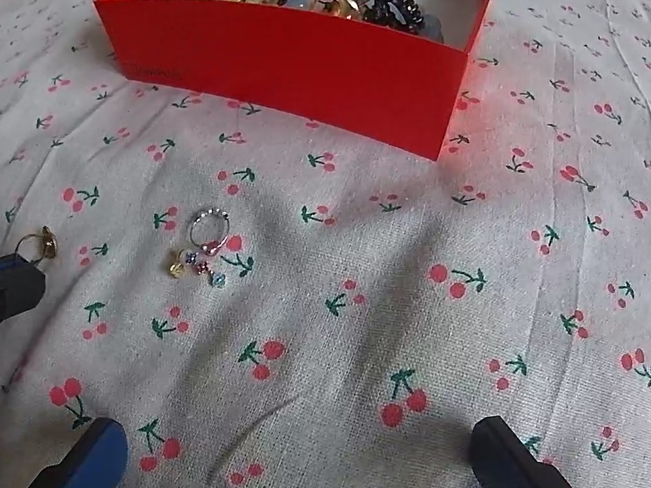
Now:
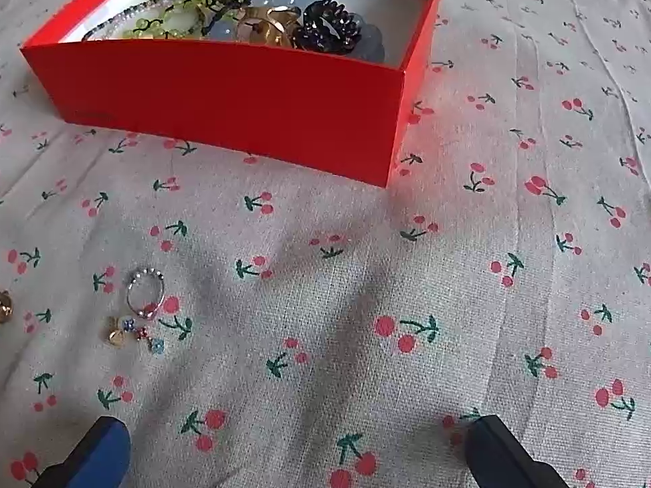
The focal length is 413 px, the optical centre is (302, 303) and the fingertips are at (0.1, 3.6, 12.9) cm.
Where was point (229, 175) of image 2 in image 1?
[292, 135]
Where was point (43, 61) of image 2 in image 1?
[114, 14]
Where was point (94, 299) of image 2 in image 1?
[154, 236]
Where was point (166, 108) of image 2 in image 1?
[237, 69]
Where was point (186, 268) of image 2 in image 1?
[252, 211]
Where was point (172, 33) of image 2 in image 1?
[249, 1]
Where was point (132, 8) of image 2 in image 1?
out of view
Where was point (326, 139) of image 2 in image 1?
[388, 110]
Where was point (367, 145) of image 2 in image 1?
[424, 119]
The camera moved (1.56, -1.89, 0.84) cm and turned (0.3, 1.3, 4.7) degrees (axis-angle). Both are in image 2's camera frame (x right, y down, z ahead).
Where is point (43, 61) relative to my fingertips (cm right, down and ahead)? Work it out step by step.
Match in image 1: (114, 14)
Lens distortion: too large to triangulate
Depth ≈ 14.0 cm
Right of the camera ≈ -12.2 cm
Down from the camera ≈ -11.4 cm
From the fingertips = (right, down, depth) − fingertips = (-12.2, -11.4, 14.0) − (0.1, 3.6, 12.9) = (-12.3, -15.0, 1.1) cm
Would the fingertips close on that exact spot? no
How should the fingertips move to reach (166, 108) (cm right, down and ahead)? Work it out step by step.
Match in image 1: (237, 69)
Lens distortion: too large to triangulate
Depth ≈ 15.3 cm
Right of the camera ≈ -5.7 cm
Down from the camera ≈ -8.2 cm
From the fingertips = (right, down, depth) − fingertips = (-5.7, -8.2, 15.3) − (0.1, 3.6, 12.9) = (-5.8, -11.8, 2.4) cm
Would the fingertips close on that exact spot? no
